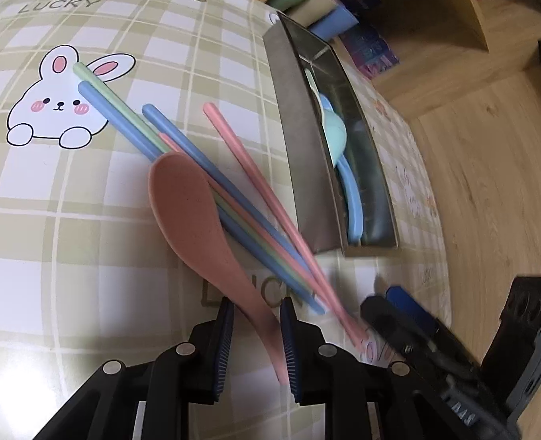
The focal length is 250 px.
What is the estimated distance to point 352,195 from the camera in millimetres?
206

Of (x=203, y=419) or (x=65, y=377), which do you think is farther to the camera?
(x=203, y=419)

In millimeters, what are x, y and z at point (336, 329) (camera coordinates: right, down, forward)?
(54, 86, 176)

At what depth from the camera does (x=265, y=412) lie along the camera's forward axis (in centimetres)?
11.9

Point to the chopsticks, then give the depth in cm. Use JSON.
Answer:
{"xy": [221, 178], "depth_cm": 14.4}

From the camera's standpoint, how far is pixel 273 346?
120mm

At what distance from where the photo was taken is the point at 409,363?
3.88 inches

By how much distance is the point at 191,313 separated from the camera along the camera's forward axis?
0.114m

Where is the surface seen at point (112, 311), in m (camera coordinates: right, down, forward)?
(-0.072, 0.041, 0.090)

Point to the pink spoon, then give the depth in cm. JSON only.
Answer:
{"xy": [193, 223], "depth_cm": 10.3}

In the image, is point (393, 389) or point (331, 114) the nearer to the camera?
point (393, 389)

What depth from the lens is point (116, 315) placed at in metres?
0.090

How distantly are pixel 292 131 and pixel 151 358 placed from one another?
184mm

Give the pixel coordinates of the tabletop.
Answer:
(38,255)

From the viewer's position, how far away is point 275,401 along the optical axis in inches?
4.94

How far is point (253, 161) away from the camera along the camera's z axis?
6.45 inches

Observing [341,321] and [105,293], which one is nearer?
[105,293]

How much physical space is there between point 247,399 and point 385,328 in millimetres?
91

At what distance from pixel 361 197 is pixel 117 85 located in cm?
22.7

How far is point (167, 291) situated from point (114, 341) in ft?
0.123
